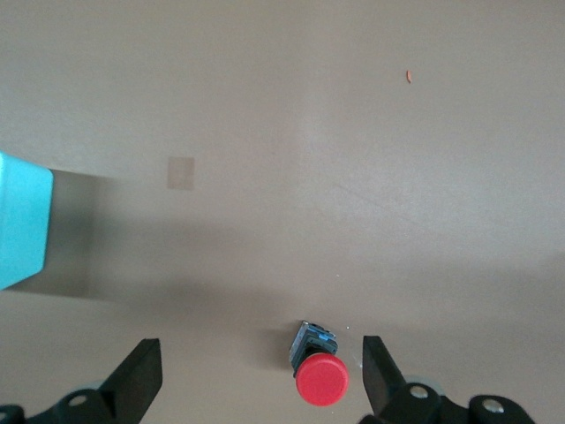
Question: I want to know how far point (244, 252) is from the camera. Tell me briefly.
Answer: Around 31.5 centimeters.

Question: What is the Euclidean distance between point (212, 33) and point (307, 363)? Tell me briefly.
Answer: Approximately 29.0 centimeters.

Question: Camera-to-point (224, 339) range? Tell me briefly.
Answer: About 31.6 centimeters from the camera.

Question: How far is point (212, 33) from me, looking through this camera? Tell me briefly.
Answer: 30.7 centimeters, roughly.

